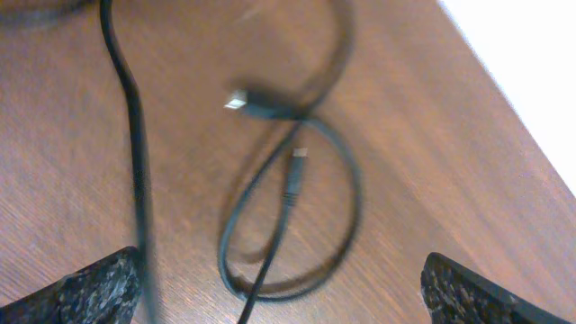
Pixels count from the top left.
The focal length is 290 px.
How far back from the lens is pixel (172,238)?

203 millimetres.

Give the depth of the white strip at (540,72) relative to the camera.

Looks like 261 millimetres.

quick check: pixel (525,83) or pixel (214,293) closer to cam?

Going with pixel (214,293).

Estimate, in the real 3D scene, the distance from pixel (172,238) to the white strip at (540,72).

Best guess: 342 millimetres.

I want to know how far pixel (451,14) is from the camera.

Close to 270 millimetres.

